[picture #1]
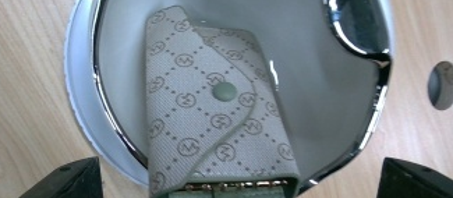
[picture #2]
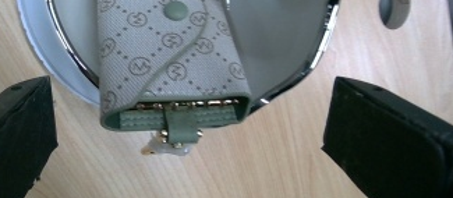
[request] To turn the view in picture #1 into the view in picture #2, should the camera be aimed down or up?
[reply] down
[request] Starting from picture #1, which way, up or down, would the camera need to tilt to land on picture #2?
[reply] down
